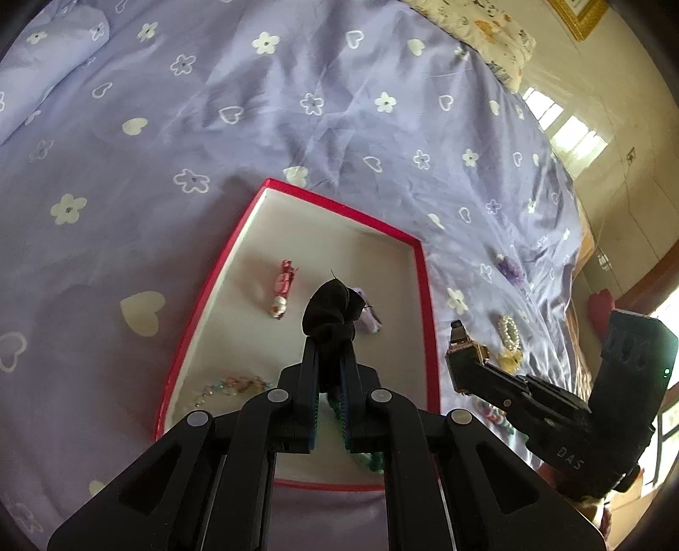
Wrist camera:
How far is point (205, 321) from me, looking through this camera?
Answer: about 7.4 in
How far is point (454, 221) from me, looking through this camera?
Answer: about 18.1 in
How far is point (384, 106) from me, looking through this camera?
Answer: about 15.8 in
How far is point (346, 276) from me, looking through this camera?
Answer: about 11.0 in
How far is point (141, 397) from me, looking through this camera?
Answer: about 5.1 in
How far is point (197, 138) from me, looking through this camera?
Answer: about 10.8 in
